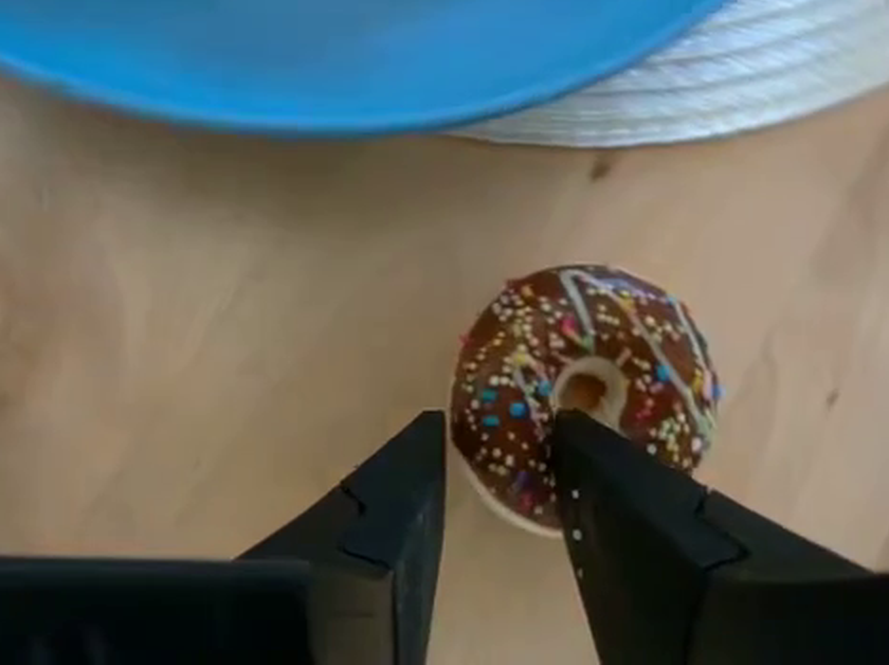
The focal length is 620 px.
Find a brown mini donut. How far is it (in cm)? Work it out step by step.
Pixel: (584, 341)
Endpoints: (457, 446), (695, 329)
Apparent size = √((695 - 457)² + (446 - 329)²) = 265 px
Actual size ≈ 4.9 cm
Distance from the camera = focal length · actual size / apparent size = 620 · 4.9 / 265 = 11.5 cm
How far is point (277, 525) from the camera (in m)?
0.117
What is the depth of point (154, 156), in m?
0.115
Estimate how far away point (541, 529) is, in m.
0.108
